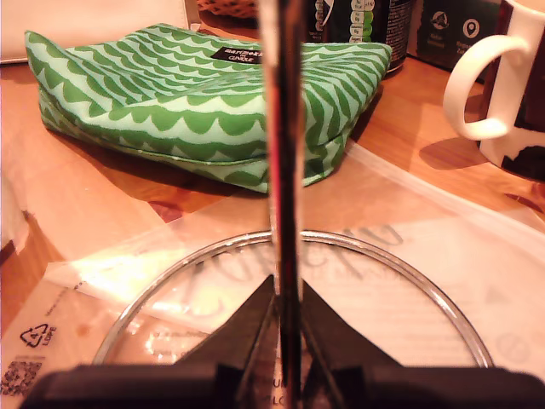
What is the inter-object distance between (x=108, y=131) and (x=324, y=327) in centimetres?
16.4

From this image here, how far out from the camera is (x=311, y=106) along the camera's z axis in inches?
6.81

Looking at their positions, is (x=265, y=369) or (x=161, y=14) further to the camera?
(x=161, y=14)

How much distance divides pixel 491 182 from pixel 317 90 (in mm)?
105

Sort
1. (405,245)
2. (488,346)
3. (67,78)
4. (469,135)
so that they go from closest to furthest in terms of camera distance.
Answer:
(488,346)
(405,245)
(469,135)
(67,78)

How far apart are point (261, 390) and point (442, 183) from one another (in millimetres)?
155

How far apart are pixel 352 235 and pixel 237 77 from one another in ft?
0.379

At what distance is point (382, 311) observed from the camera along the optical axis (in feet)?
0.491

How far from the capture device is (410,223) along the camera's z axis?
18.2 cm

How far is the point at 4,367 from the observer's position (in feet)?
0.468

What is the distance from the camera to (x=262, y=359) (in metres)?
0.094

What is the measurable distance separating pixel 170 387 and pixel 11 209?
190 mm

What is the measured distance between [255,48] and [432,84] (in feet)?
0.450

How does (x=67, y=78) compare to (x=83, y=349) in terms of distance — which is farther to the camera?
(x=67, y=78)

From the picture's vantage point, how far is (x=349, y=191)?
20.5cm

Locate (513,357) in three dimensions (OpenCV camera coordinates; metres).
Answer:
(0.080, 0.052, 0.132)

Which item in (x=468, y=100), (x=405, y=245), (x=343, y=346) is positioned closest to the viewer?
(x=343, y=346)

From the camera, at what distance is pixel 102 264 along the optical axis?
0.586 ft

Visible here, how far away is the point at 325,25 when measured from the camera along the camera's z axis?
0.291m

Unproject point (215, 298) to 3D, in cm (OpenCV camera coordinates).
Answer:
(-2.6, 3.8, 16.0)

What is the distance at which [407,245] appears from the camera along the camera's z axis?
0.172 m

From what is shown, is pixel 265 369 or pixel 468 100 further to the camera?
pixel 468 100

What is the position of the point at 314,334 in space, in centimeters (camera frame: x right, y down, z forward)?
(0.8, 3.0, 9.1)
